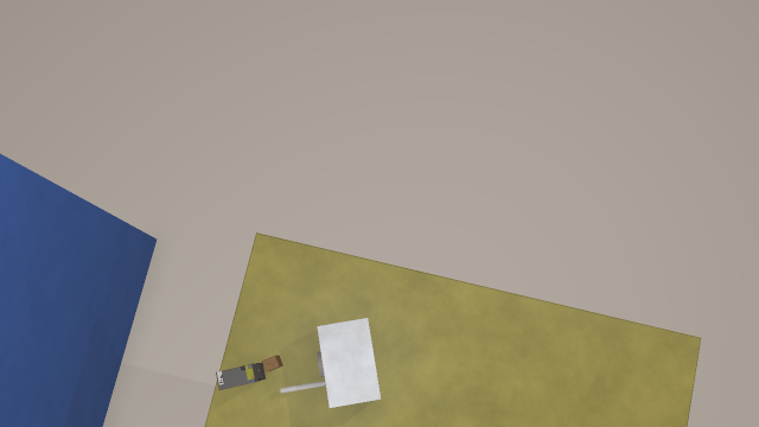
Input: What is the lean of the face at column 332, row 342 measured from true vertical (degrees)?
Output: 90 deg
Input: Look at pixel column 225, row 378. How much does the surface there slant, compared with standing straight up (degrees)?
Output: 90 deg
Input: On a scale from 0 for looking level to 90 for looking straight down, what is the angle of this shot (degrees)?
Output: 80 deg
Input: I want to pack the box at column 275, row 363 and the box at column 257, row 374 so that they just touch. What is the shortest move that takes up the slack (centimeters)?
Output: 0.6 cm
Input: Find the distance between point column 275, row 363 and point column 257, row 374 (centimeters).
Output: 3.4 cm
